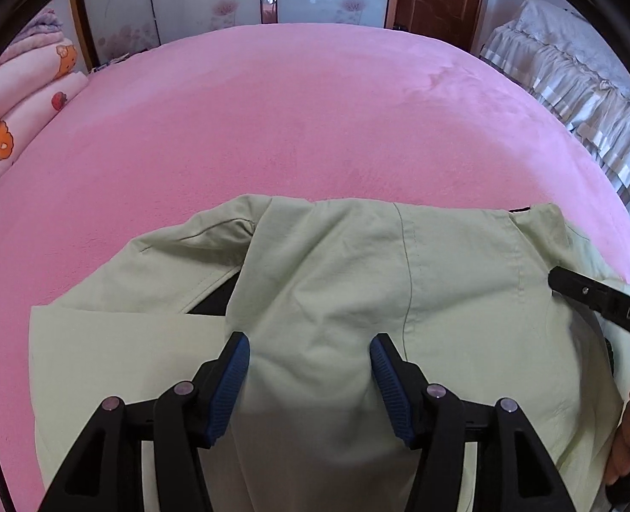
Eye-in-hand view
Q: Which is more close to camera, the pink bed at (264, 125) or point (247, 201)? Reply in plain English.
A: Point (247, 201) sits closer.
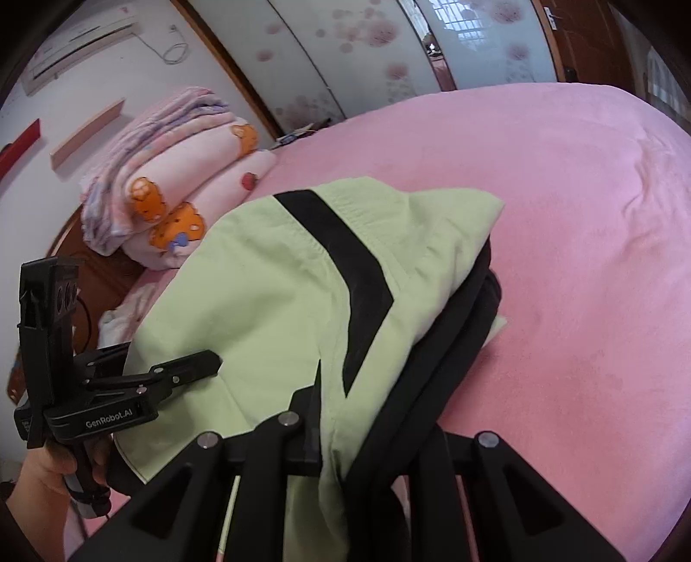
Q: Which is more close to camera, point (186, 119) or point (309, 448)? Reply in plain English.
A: Point (309, 448) sits closer.
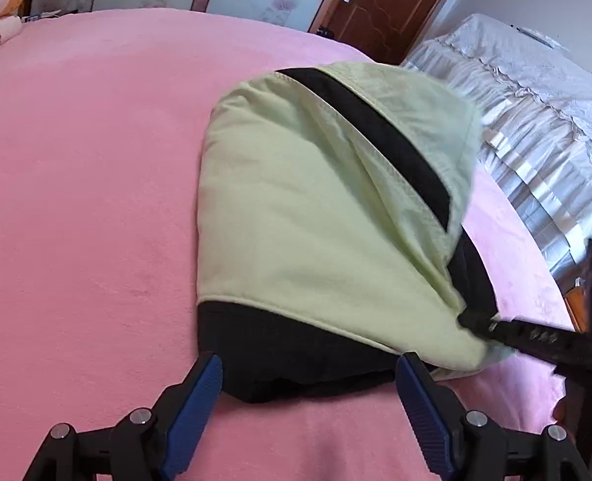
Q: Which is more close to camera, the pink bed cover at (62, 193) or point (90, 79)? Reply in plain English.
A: The pink bed cover at (62, 193) sits closer.
